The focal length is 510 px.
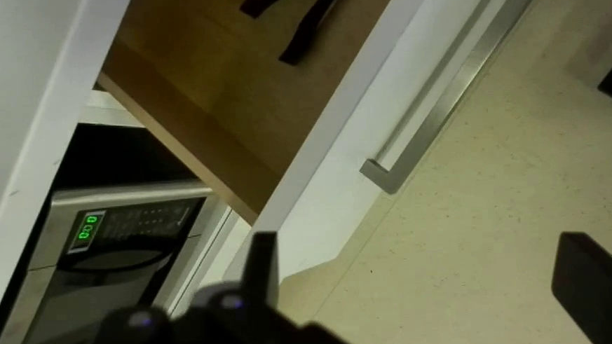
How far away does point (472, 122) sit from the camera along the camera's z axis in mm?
1057

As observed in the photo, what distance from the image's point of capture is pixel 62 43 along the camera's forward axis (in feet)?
1.320

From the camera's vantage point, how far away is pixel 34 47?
421mm

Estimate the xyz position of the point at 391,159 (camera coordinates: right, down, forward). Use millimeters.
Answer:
(68, -10, 405)

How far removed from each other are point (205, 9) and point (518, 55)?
707 mm

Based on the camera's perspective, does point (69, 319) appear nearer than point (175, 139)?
No

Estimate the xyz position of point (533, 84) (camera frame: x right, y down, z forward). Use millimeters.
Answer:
(441, -169, 994)

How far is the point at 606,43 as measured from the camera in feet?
3.053

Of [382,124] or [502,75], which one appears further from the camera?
[502,75]

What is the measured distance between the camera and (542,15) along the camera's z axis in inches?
39.05

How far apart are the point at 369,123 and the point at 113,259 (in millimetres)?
496

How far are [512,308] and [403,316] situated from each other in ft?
0.773

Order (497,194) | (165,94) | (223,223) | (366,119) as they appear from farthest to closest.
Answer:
(497,194) > (223,223) > (165,94) > (366,119)

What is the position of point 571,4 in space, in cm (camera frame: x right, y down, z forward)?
(49.7, -31.3, 96.4)

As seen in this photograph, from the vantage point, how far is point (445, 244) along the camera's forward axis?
1083mm

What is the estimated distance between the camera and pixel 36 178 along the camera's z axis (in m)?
0.455

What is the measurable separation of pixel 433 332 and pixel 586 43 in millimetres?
652

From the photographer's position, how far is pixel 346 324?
1211 mm

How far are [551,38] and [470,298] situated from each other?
53.8 cm

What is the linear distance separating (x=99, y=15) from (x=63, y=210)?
0.874 feet

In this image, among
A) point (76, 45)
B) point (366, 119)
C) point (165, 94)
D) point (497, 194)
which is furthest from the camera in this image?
point (497, 194)

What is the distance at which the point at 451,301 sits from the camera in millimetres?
1078

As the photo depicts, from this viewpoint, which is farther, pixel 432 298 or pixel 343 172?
pixel 432 298
